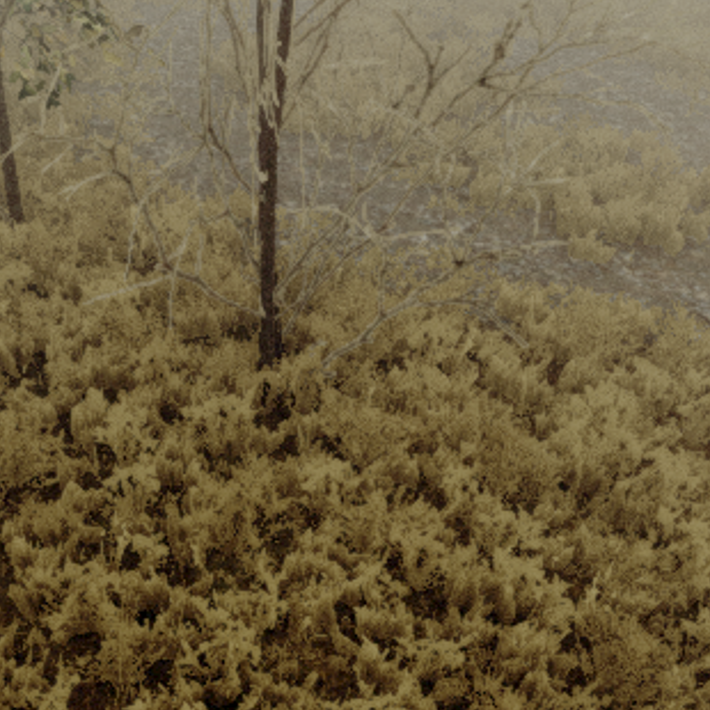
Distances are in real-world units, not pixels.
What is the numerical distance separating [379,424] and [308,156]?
665 centimetres

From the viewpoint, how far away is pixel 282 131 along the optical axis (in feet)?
39.9

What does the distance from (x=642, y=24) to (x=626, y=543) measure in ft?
54.2

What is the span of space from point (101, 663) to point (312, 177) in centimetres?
815

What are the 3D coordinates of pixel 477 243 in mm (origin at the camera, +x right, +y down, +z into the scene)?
(1436, -1314, 9835)

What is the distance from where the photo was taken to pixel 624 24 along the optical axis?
61.0 ft

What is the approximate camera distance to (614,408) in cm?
664

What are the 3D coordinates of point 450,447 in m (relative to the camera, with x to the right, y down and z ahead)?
(0.73, 0.79, 6.09)

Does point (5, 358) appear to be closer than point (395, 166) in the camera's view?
No

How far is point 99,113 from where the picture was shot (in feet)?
39.2

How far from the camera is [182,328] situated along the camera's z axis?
23.8ft

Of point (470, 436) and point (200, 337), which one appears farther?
point (200, 337)

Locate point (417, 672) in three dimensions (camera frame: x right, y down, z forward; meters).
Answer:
(0.37, 1.94, 4.36)

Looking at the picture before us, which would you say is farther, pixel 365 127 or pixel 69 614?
pixel 365 127

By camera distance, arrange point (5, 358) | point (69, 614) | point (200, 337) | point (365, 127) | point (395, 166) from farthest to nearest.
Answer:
point (365, 127), point (200, 337), point (5, 358), point (395, 166), point (69, 614)

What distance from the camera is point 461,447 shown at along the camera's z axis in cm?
630

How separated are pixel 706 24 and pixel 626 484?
625 inches

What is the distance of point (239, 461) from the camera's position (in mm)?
6062

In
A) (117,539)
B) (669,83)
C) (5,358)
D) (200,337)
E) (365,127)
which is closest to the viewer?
(117,539)

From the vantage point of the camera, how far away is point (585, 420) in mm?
6325

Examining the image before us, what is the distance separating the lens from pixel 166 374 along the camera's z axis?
6206 millimetres

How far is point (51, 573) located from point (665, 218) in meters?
8.73

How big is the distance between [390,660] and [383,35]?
43.8ft
